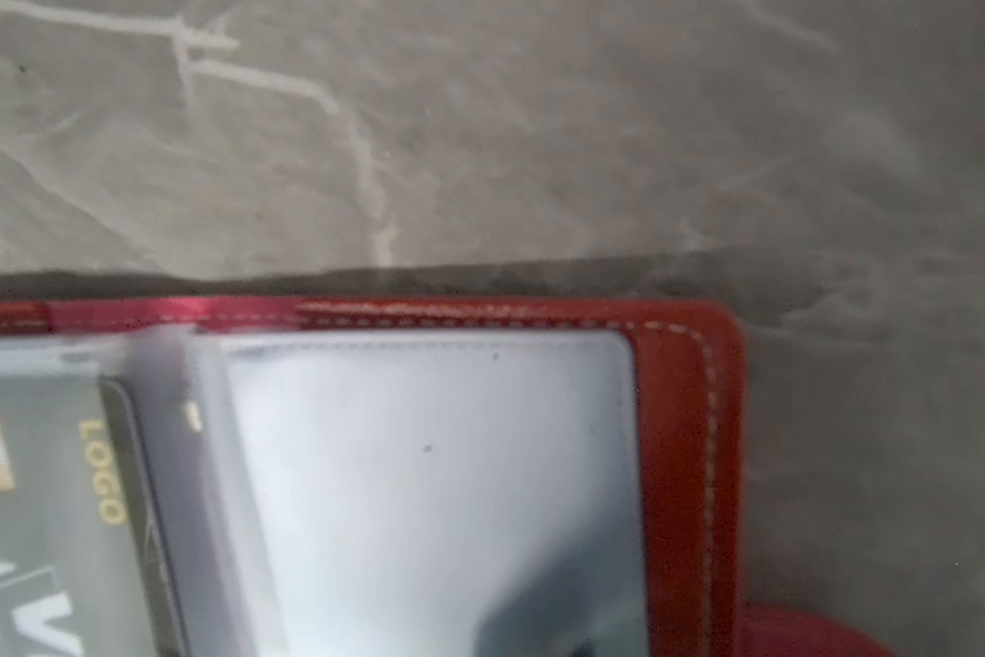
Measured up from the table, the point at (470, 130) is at 0 mm.
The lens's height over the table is 79 mm.
